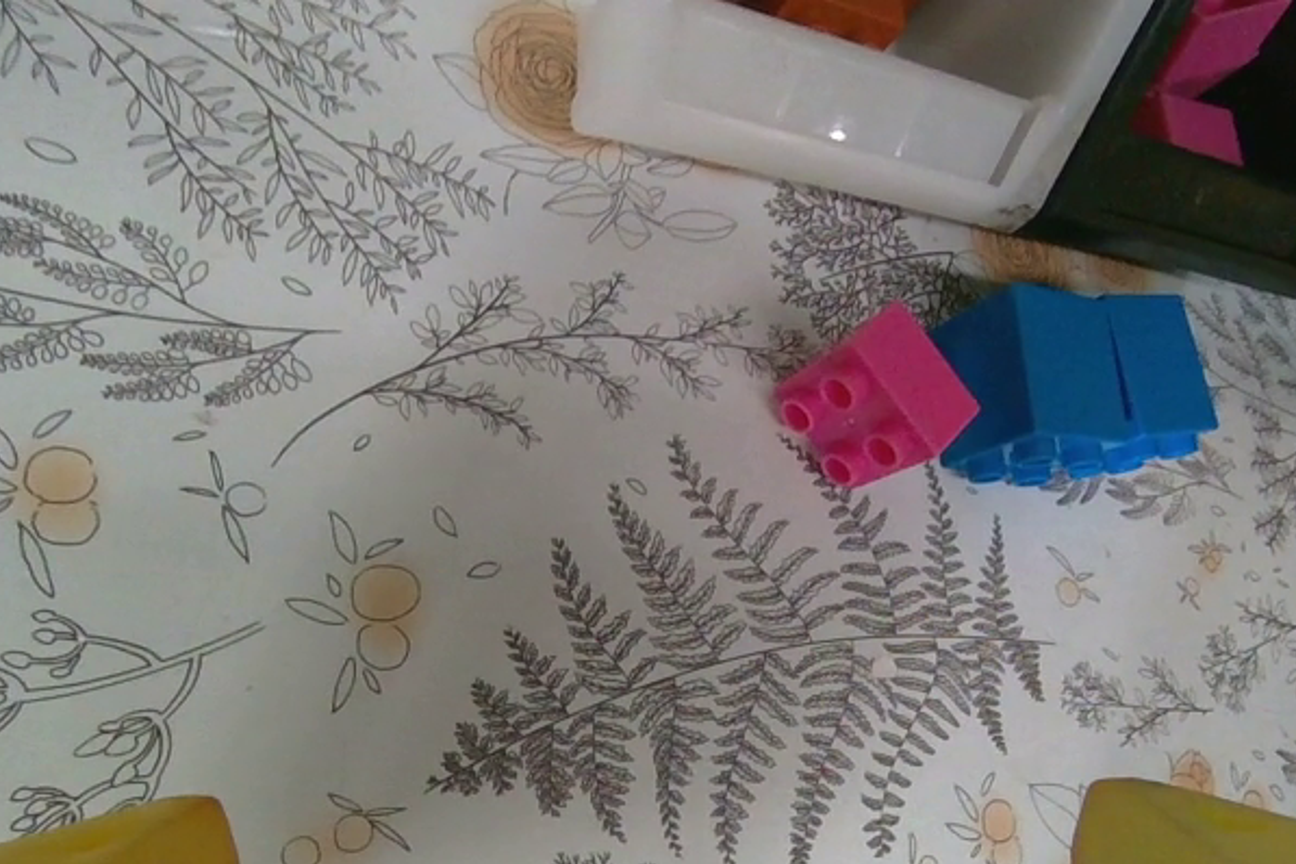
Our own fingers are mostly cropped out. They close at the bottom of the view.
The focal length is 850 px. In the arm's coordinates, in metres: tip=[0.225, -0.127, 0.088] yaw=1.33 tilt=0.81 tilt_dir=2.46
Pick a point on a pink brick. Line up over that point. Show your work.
Pink brick: at (875, 396)
Going straight down, the gripper lands at: (487, 799)
Gap right in the picture ~ 0.074 m
Gap up in the picture ~ 0.081 m
Picture right, in the arm's axes = (cos(yaw), sin(yaw)) = (cos(1.33), sin(1.33)) = (0.238, 0.971)
Picture up, in the arm's axes = (-sin(yaw), cos(yaw)) = (-0.971, 0.238)
Move = gap right * picture right + gap up * picture up = 0.074 * (0.238, 0.971) + 0.081 * (-0.971, 0.238) = (-0.061, 0.091) m
New position = tip + move = (0.225, -0.127) + (-0.061, 0.091) = (0.164, -0.036) m
Length of the move = sqrt((-0.061)**2 + 0.091**2) = 0.110 m
Lined up to begin with (within 0.02 m)? 0.110 >= 0.02, so no
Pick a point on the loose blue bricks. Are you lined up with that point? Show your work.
Loose blue bricks: at (1075, 387)
Going straight down, the gripper lands at: (487, 799)
Gap right in the picture ~ 0.132 m
Gap up in the picture ~ 0.092 m
Picture right, in the arm's axes = (cos(yaw), sin(yaw)) = (cos(1.33), sin(1.33)) = (0.238, 0.971)
Picture up, in the arm's axes = (-sin(yaw), cos(yaw)) = (-0.971, 0.238)
Move = gap right * picture right + gap up * picture up = 0.132 * (0.238, 0.971) + 0.092 * (-0.971, 0.238) = (-0.058, 0.150) m
New position = tip + move = (0.225, -0.127) + (-0.058, 0.150) = (0.167, 0.023) m
Length of the move = sqrt((-0.058)**2 + 0.150**2) = 0.161 m
Lined up (within 0.02 m)? 0.161 >= 0.02, so no
